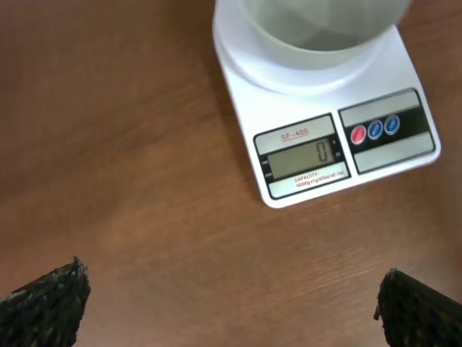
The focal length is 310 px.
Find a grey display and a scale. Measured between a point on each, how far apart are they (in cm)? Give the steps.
Grey display: at (293, 160), depth: about 25.5 cm
Scale: at (336, 121), depth: about 25.6 cm
Difference across the image: about 4.8 cm
Depth difference = 25.6 - 25.5 = 0.1 cm
Distance = sqrt(difference across the image^2 + depth difference^2) = sqrt(4.8^2 + 0.1^2) = 4.8 cm
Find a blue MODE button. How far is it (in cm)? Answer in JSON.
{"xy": [391, 124], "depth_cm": 25.5}
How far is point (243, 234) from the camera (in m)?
0.26
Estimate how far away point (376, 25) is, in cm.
22.7
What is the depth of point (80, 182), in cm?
27.9
